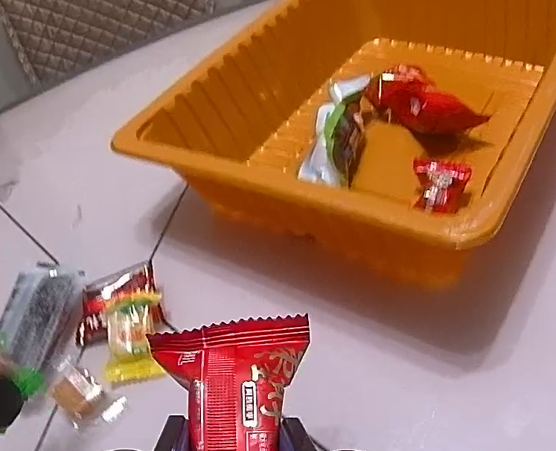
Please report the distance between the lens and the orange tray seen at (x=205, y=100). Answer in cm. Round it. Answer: about 34 centimeters
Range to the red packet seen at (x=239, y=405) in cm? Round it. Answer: about 14 centimeters
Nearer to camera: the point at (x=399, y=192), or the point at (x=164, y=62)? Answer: the point at (x=399, y=192)
